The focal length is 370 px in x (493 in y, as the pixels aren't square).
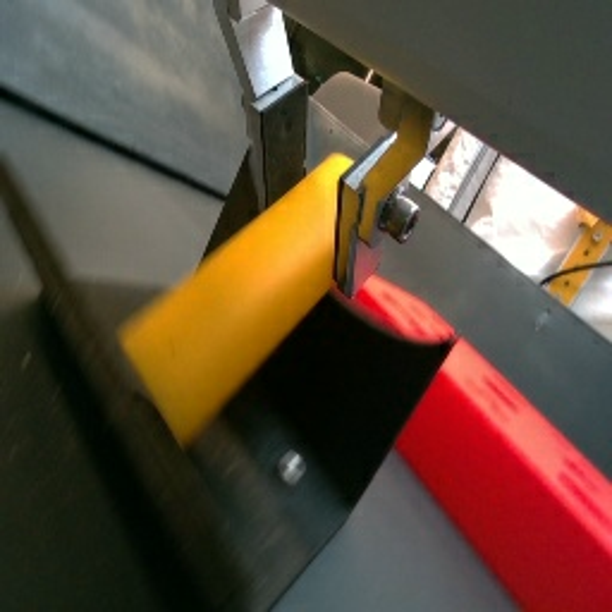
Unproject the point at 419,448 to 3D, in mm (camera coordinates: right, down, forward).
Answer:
(76, 67, 233)

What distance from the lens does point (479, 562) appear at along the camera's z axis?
20.4 cm

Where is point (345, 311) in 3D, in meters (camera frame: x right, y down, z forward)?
(0.020, 0.002, 0.158)

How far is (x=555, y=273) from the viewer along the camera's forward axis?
1.763 ft

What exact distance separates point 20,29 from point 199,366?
0.265m

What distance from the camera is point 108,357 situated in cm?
8.2

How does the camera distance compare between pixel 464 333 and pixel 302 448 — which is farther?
pixel 464 333

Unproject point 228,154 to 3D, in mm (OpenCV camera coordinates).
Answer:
(-83, -134, 439)

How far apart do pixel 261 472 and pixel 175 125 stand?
0.315 metres

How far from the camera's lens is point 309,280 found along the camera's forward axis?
132 millimetres

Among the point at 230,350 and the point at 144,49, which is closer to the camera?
the point at 230,350

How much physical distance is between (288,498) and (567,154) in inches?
4.55

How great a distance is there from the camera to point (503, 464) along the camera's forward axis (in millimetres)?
206

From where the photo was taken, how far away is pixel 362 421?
0.152 m

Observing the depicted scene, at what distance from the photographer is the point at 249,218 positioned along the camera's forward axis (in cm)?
18.3

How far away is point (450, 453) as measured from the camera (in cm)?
22.3

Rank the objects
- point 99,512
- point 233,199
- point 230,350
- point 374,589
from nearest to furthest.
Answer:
point 99,512
point 230,350
point 374,589
point 233,199

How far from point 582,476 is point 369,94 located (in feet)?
3.992

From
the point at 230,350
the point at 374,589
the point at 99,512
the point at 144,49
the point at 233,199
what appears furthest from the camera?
the point at 144,49

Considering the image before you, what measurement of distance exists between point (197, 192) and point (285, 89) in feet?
0.898

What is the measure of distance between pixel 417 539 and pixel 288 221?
0.447 feet

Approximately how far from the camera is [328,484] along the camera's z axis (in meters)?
0.157

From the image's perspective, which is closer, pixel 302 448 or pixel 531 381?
pixel 302 448
